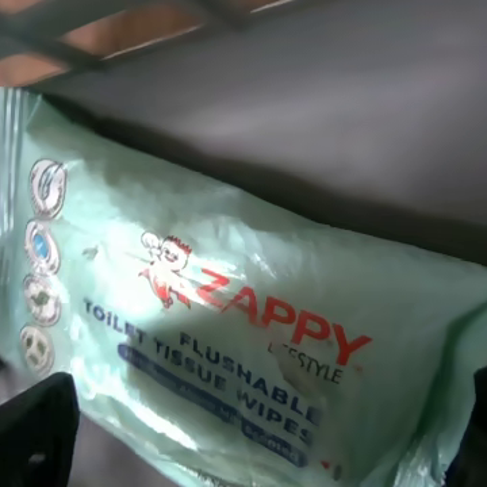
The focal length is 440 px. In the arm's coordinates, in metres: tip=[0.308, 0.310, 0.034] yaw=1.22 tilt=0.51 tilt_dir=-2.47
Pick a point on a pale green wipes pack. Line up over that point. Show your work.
Pale green wipes pack: pixel (272, 340)
Going straight down, the gripper lands at: (243, 399)
Offset right in the picture ≈ 0.008 m
Offset up in the picture ≈ 0.018 m
Picture right, in the arm's axes = (cos(yaw), sin(yaw)) = (cos(1.22), sin(1.22)) = (0.344, 0.939)
Picture up, in the arm's axes = (-sin(yaw), cos(yaw)) = (-0.939, 0.344)
Move = offset right × picture right + offset up × picture up = 0.008 × (0.344, 0.939) + 0.018 × (-0.939, 0.344) = (-0.014, 0.014) m
Goal = tip + move = (0.308, 0.310) + (-0.014, 0.014) = (0.294, 0.324) m
Distance to move = √((-0.014)² + 0.014²) = 0.01980 m
Lined up already (within 0.02 m)? 0.01980 < 0.02, so yes
